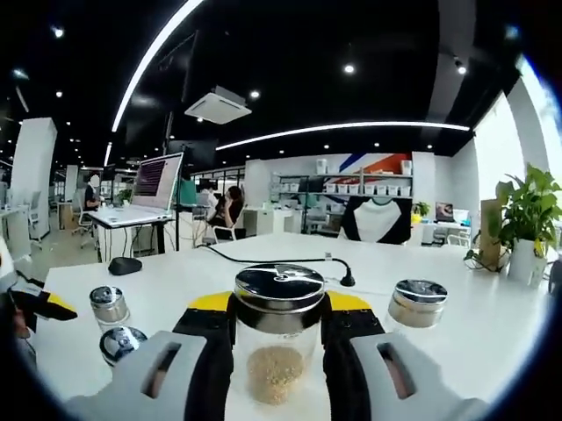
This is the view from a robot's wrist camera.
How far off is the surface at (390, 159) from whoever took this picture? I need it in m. Around 4.23 metres
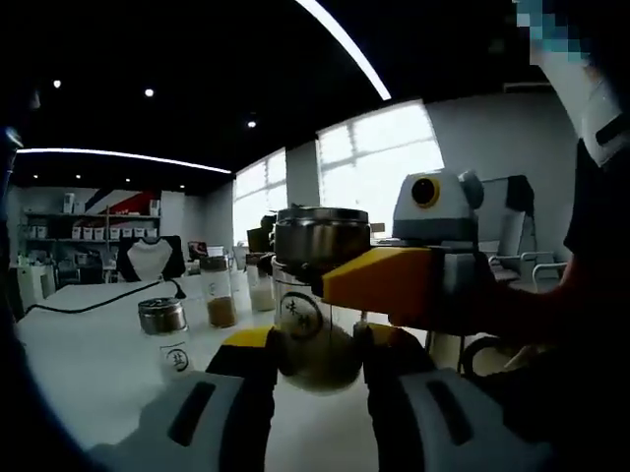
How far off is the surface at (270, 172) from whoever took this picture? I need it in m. Around 3.60 metres
